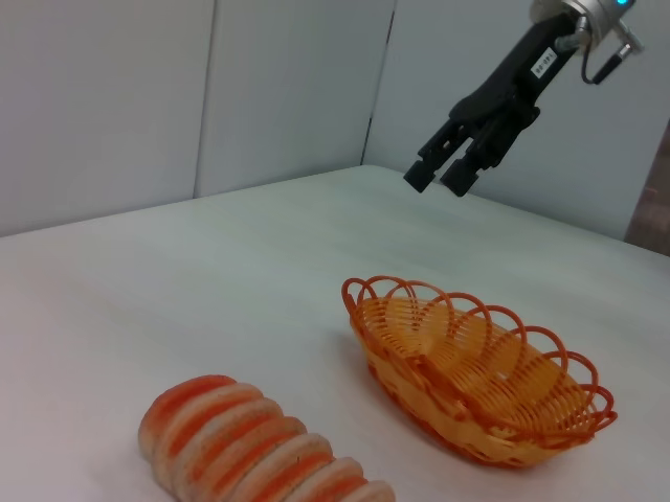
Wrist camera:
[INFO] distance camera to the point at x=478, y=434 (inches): 13
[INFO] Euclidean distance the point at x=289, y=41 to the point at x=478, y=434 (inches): 20
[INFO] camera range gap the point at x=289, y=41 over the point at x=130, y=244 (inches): 7
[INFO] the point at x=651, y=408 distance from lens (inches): 17
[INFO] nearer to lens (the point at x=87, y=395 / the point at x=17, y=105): point at x=87, y=395
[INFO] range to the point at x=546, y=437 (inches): 13
